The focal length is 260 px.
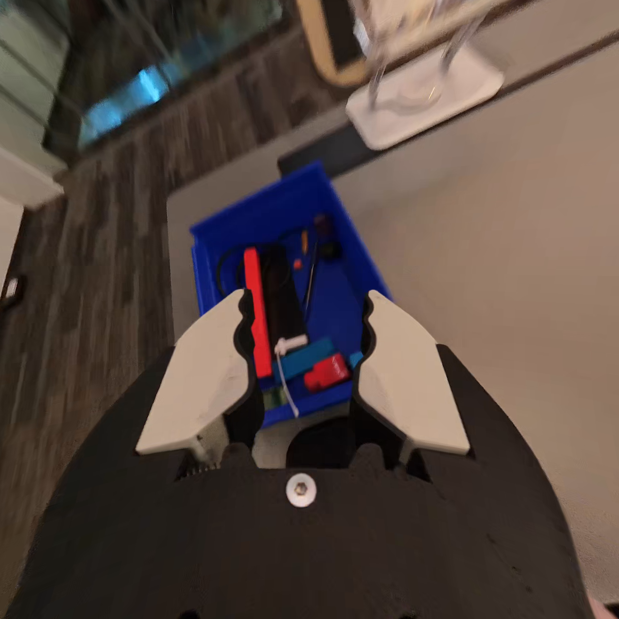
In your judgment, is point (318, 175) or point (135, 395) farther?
point (318, 175)

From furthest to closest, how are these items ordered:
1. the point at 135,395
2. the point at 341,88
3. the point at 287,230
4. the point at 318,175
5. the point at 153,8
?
the point at 153,8
the point at 341,88
the point at 287,230
the point at 318,175
the point at 135,395

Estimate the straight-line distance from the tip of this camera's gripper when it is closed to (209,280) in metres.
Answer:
0.262

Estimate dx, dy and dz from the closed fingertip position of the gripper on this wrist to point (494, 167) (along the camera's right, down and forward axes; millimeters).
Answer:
(269, -197, 232)

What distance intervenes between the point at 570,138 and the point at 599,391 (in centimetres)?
33.7

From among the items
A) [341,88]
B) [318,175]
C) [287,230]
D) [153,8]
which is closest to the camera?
[318,175]

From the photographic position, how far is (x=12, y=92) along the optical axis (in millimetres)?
2729

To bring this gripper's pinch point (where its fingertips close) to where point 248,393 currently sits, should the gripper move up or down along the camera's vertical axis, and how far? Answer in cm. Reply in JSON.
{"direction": "down", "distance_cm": 3.2}

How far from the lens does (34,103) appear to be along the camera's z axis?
2.930m

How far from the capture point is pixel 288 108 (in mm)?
1755

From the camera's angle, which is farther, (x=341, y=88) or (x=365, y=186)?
(x=341, y=88)

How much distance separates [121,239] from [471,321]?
224.4 cm

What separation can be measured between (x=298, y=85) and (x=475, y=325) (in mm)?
2185

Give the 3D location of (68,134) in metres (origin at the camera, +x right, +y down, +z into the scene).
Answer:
(-2.615, -1.897, 2.822)

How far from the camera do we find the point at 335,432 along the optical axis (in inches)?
12.07

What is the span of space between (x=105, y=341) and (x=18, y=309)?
110.1cm

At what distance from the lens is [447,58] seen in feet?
1.469

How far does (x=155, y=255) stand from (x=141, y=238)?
245 mm

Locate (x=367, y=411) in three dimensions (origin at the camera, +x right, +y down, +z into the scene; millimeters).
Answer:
(15, 27, 69)

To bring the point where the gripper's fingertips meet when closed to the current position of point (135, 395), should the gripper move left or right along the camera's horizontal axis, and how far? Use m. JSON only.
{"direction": "left", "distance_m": 0.047}

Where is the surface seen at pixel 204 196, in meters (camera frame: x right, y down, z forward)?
(-0.224, -0.242, 0.556)

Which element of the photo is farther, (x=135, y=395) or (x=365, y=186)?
(x=365, y=186)

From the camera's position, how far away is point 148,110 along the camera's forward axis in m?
2.421

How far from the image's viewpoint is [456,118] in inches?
16.79

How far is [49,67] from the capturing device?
3.373m

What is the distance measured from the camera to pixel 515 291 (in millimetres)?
314

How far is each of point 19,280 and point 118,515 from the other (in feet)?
9.820
